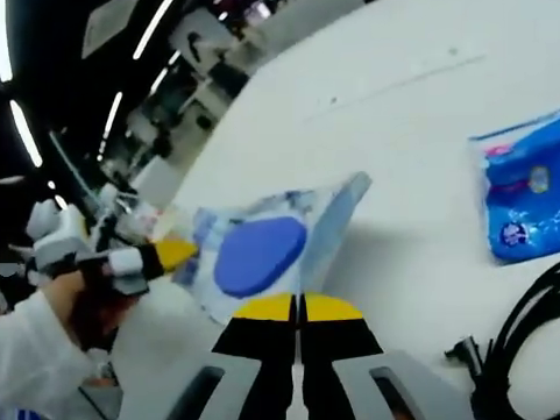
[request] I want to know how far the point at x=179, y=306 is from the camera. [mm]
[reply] 327
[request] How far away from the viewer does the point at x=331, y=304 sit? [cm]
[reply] 9.5
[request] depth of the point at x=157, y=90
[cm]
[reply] 404.8
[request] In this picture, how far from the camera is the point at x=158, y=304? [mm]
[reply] 381
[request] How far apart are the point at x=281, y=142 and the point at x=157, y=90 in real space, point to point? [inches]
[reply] 194.5
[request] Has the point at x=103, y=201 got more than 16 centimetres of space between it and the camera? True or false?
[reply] true
